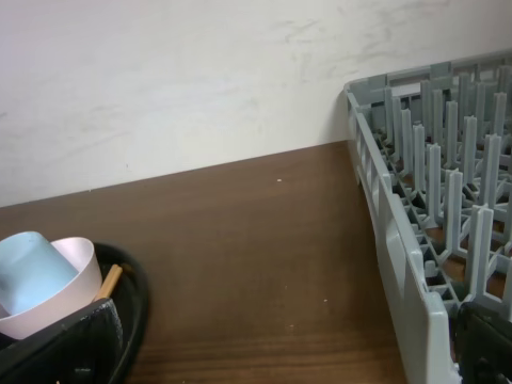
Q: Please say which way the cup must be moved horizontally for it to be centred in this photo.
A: right
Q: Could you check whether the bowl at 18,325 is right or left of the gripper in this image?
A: left
